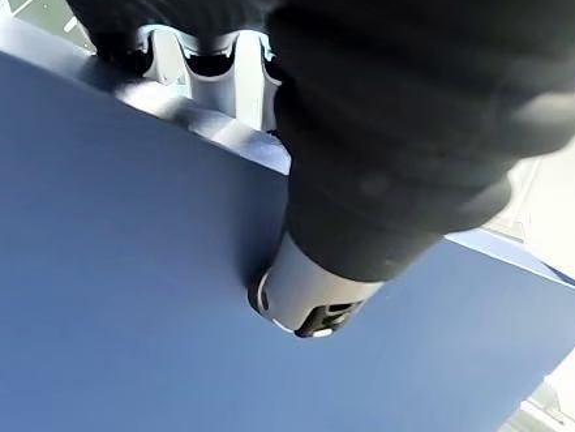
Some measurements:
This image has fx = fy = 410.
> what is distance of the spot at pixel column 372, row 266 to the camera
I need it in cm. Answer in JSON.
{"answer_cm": 7.6}
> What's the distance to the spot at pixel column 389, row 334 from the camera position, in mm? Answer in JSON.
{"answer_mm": 129}
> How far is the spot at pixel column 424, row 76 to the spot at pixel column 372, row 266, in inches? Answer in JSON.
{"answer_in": 1.4}
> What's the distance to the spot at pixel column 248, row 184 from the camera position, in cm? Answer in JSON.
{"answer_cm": 10.0}
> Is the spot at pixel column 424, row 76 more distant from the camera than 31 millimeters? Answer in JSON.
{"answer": true}
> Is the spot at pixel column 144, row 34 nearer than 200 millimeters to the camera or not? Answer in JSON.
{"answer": true}
